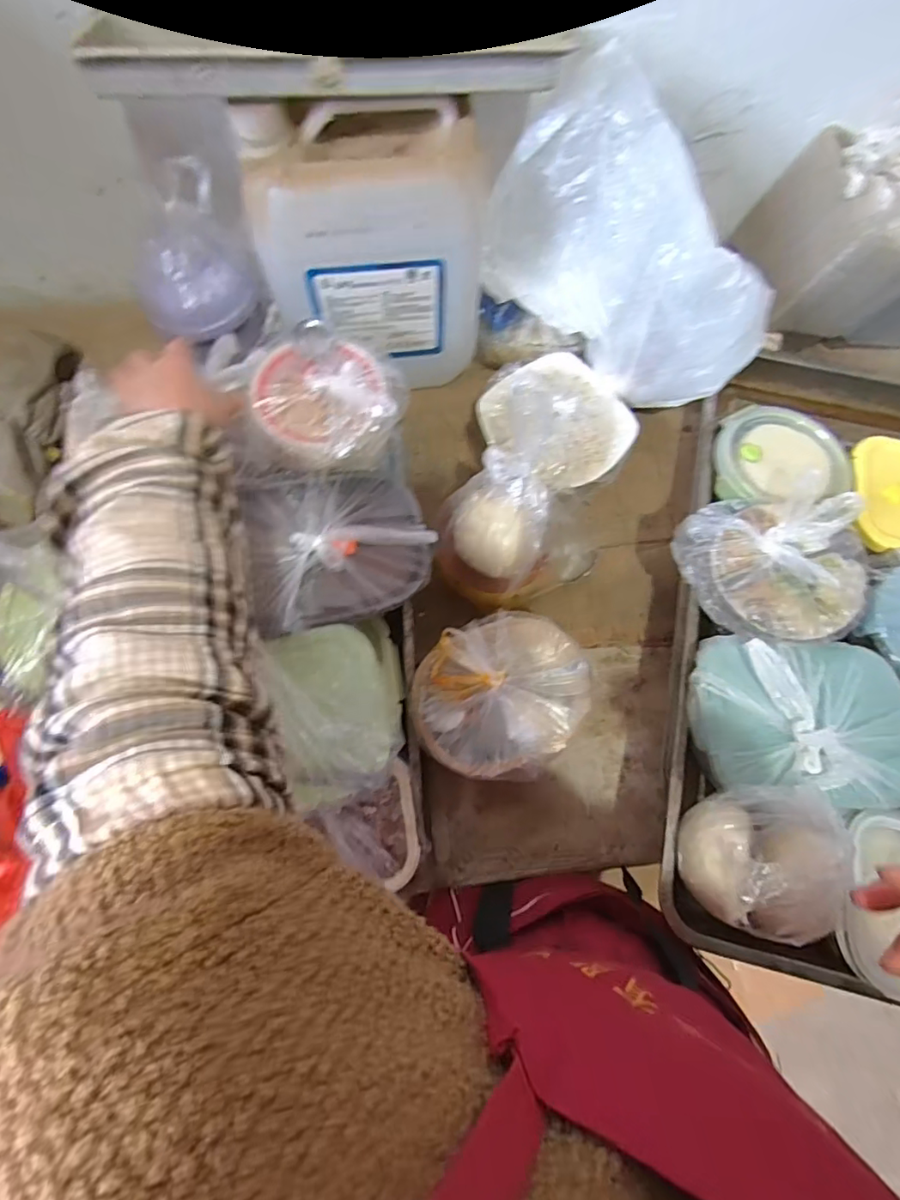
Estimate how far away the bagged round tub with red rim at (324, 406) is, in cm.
51.1
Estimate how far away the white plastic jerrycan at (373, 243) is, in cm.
56.0
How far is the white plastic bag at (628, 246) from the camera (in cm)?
55.8
